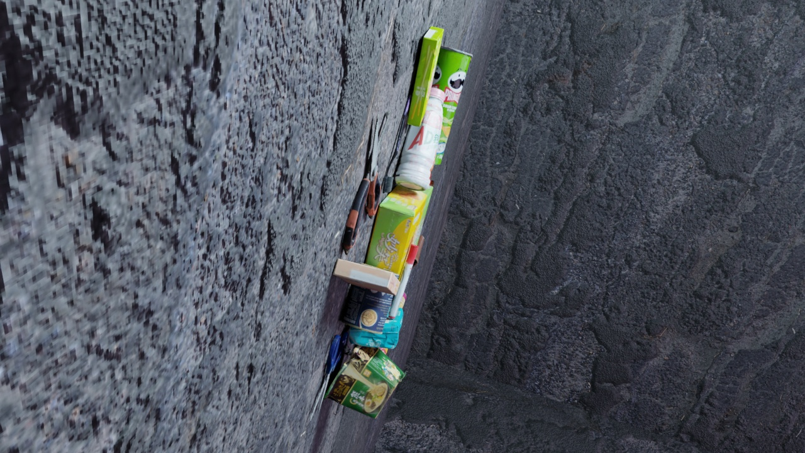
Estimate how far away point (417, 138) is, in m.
1.08
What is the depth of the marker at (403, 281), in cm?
108.0
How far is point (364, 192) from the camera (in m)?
0.85
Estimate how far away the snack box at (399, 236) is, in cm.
114.2
